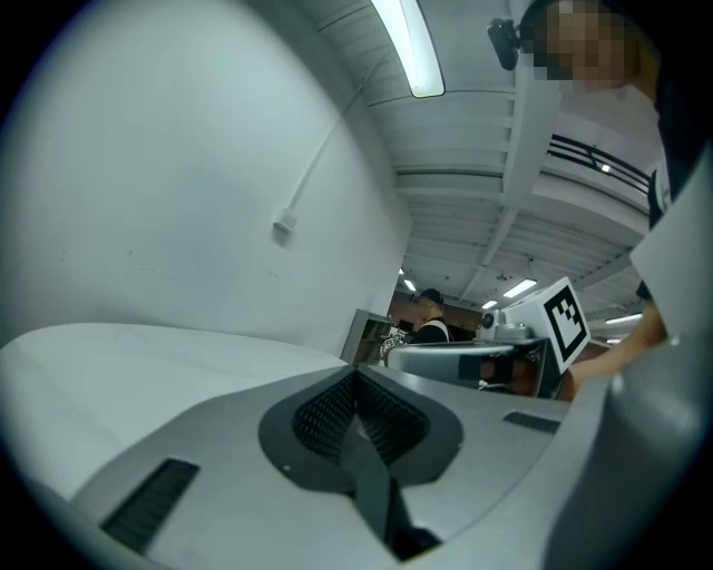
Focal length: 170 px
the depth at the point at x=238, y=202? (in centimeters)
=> 95.1 cm
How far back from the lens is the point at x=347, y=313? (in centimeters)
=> 224.4 cm
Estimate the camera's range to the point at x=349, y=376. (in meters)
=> 0.091 m
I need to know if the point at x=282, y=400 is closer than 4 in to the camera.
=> yep
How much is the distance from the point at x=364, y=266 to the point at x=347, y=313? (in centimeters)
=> 69.0 cm
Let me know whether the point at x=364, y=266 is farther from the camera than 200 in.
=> nope
